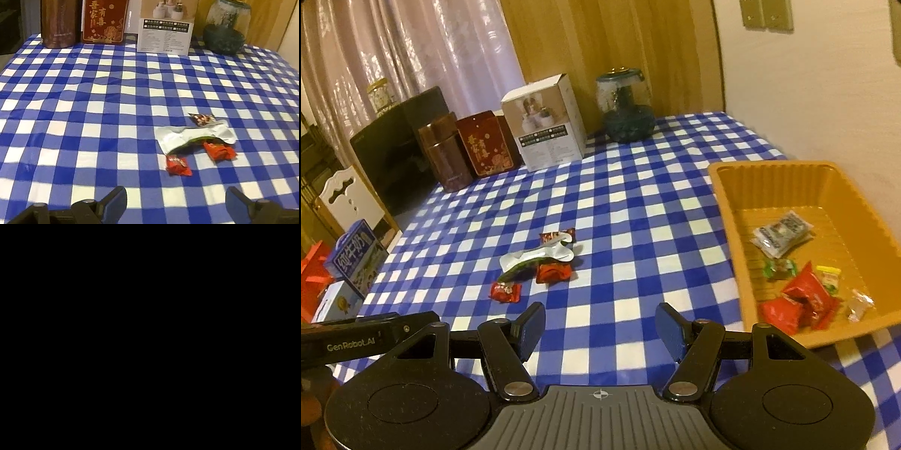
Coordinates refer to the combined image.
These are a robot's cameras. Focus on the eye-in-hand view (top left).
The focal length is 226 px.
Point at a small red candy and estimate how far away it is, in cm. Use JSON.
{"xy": [178, 165], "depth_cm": 29.0}
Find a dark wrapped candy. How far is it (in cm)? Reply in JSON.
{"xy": [201, 119], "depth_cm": 36.3}
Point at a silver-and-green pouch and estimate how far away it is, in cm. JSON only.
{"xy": [195, 136], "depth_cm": 32.2}
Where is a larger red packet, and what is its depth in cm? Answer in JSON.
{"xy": [219, 151], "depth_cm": 31.5}
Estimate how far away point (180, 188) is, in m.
0.283
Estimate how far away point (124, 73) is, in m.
0.453
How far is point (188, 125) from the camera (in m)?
0.371
